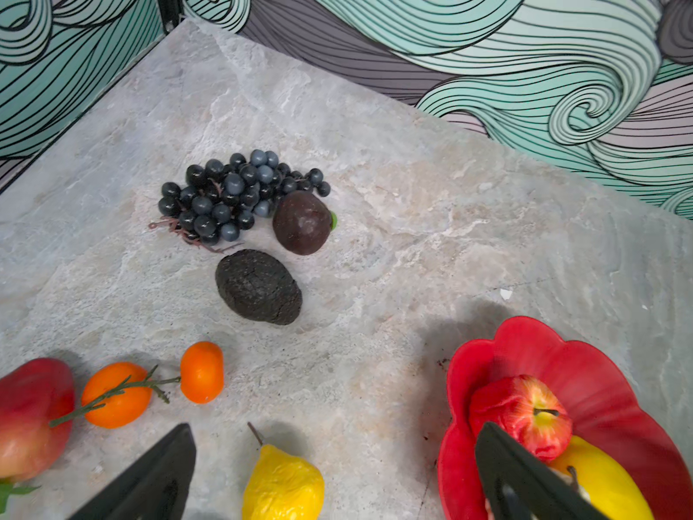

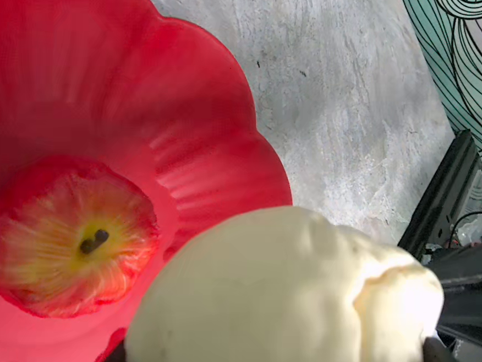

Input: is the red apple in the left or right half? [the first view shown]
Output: Right
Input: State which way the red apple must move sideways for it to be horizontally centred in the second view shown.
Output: Right
